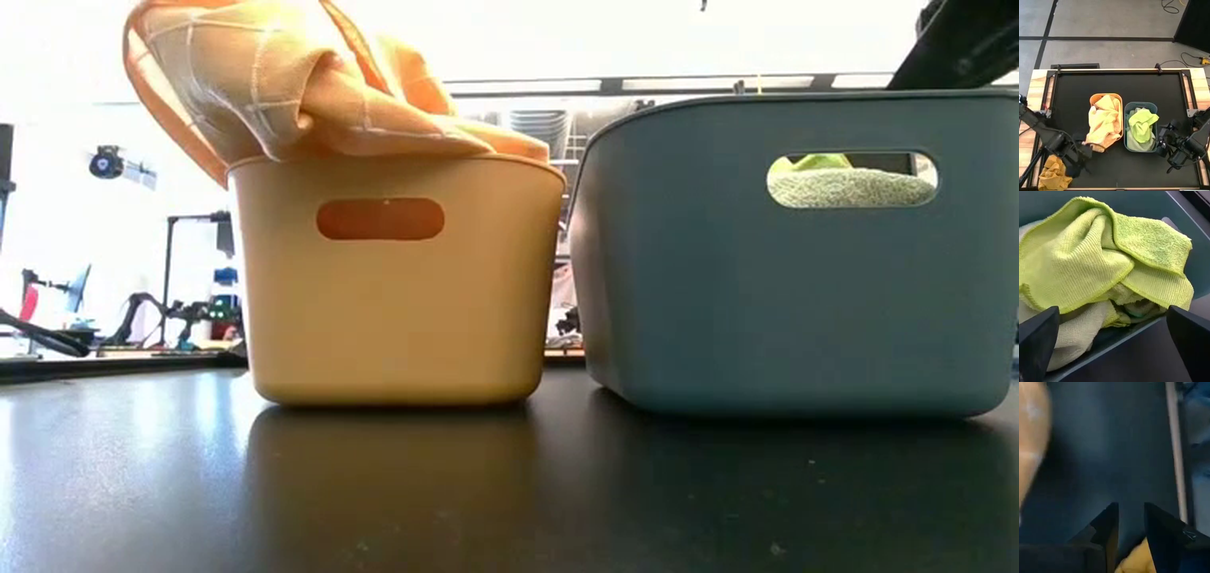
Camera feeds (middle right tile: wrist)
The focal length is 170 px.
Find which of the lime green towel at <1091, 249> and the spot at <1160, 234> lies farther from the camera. the spot at <1160, 234>
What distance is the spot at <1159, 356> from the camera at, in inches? about 10.2 in
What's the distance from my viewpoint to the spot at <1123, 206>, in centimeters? about 26.9 cm
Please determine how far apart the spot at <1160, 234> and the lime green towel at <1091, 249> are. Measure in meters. about 0.087 m
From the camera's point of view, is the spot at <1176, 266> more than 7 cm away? yes
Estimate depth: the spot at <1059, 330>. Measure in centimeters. about 15.3 cm
